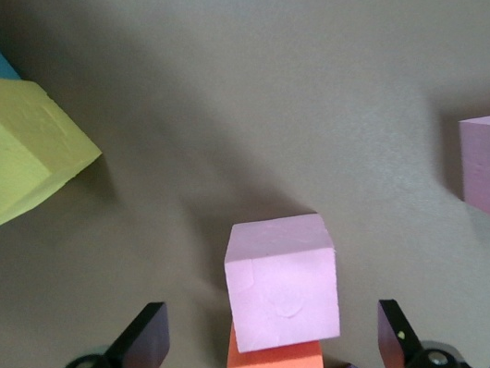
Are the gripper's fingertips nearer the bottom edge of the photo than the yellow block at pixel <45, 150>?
yes

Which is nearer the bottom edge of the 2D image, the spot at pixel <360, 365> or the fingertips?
the spot at pixel <360, 365>

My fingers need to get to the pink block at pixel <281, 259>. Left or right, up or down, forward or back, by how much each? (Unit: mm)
right: 2 mm, up: 8 mm and forward: 38 mm

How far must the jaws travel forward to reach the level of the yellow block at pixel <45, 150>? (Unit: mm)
about 31 mm

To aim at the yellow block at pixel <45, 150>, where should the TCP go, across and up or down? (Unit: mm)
left: 120 mm and up: 70 mm

